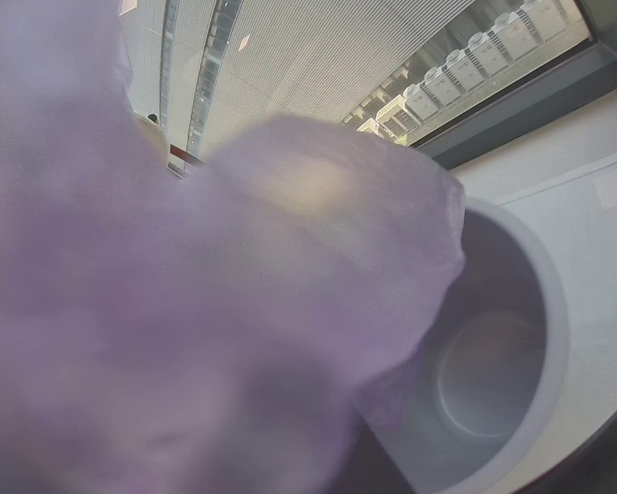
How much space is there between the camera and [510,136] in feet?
1.146

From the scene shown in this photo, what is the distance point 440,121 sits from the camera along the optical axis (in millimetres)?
480

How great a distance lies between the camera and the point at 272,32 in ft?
1.443

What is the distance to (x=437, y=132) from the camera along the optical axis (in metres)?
0.490

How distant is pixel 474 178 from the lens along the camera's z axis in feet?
1.364

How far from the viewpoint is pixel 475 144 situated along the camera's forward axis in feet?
1.320

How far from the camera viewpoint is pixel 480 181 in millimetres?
400

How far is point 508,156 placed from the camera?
35.8 cm
